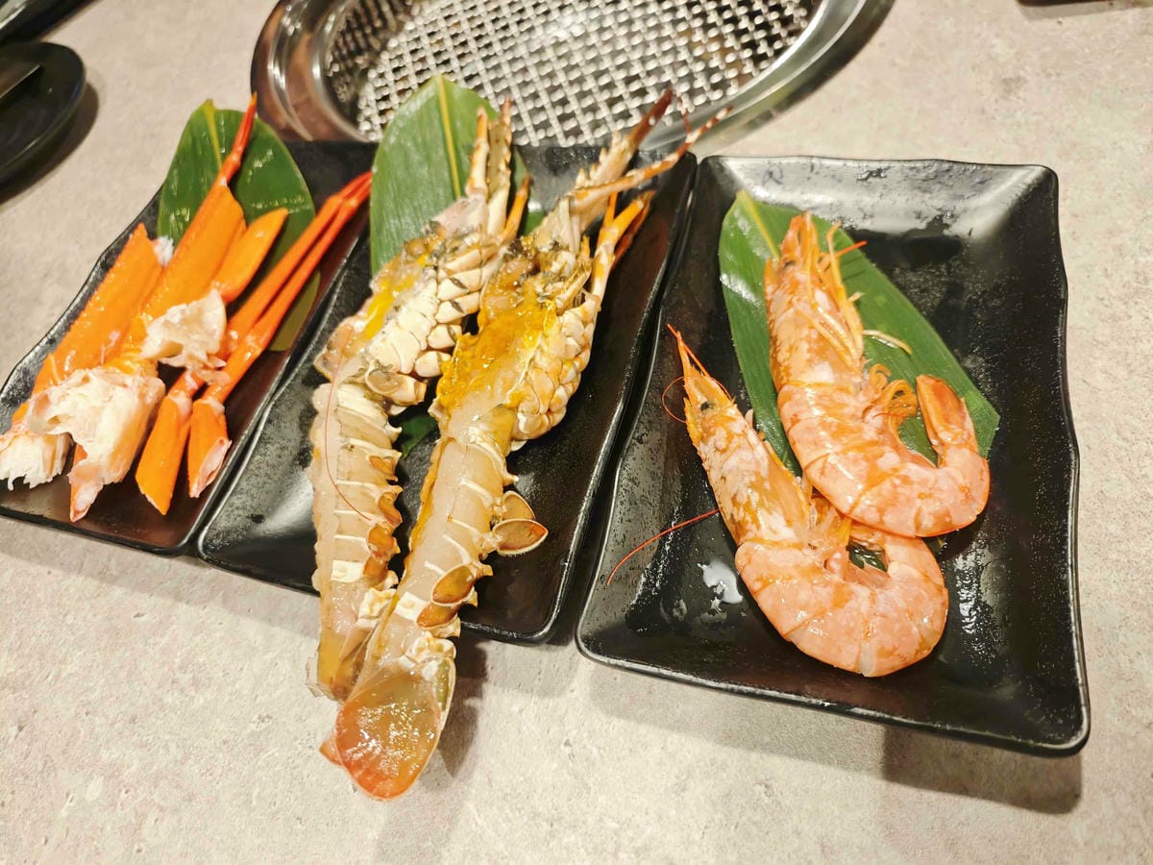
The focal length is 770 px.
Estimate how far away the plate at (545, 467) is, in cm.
30.9
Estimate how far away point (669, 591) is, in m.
0.259
